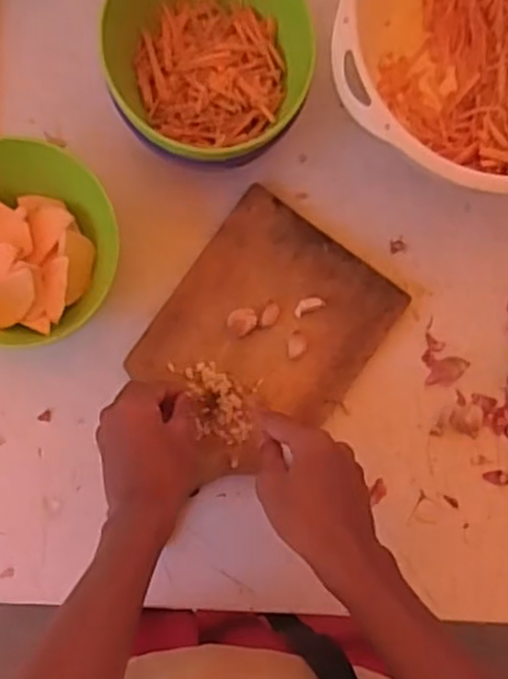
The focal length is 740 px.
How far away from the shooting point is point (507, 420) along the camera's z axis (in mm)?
634

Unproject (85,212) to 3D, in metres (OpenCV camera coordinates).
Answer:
(-0.134, -0.094, 0.623)

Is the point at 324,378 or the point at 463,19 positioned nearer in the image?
the point at 324,378

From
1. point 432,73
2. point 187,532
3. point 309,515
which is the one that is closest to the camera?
point 309,515

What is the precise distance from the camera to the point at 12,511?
611mm

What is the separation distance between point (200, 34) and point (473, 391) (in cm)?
35.3

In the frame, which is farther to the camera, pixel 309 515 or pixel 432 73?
pixel 432 73

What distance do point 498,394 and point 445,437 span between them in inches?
2.31

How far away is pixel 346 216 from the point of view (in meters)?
0.663

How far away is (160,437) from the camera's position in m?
0.533

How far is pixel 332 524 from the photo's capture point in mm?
462

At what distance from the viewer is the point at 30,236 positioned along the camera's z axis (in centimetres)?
60.6

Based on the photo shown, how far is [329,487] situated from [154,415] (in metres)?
0.144

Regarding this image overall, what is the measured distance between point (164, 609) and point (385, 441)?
23.4 cm

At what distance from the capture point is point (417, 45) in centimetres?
68.9

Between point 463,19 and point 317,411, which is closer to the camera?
point 317,411

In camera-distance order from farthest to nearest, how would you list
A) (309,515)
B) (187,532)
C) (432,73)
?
(432,73)
(187,532)
(309,515)

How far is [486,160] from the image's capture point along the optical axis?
25.65 inches

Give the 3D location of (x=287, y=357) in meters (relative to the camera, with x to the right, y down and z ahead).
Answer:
(0.028, 0.019, 0.625)

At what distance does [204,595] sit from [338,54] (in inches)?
16.72

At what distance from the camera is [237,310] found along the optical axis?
0.621m

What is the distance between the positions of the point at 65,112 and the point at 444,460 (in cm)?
43.1

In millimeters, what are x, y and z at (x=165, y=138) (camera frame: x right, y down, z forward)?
(-67, -142, 600)
